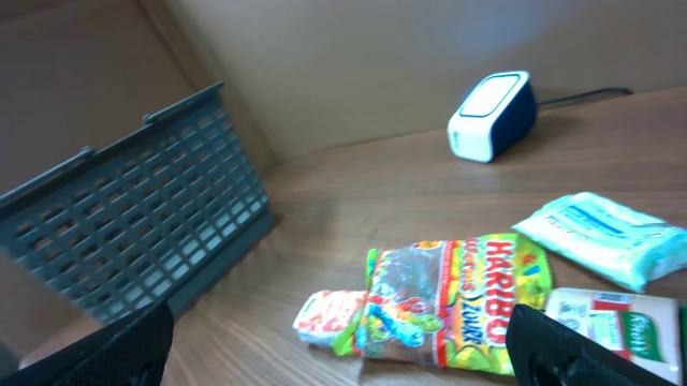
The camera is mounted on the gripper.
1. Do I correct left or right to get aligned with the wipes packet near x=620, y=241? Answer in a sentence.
To grasp the wipes packet near x=620, y=241, the jaws have to slide right.
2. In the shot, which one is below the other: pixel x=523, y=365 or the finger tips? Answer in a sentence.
In the shot, pixel x=523, y=365 is below the finger tips.
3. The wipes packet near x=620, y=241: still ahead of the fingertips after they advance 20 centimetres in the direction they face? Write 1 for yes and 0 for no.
0
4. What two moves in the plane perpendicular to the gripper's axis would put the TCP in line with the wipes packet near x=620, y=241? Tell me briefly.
Move the gripper 21.4 centimetres right and 7.3 centimetres down.
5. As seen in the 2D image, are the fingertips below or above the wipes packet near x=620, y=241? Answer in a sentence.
The fingertips appear below the wipes packet near x=620, y=241 in the 2D image.
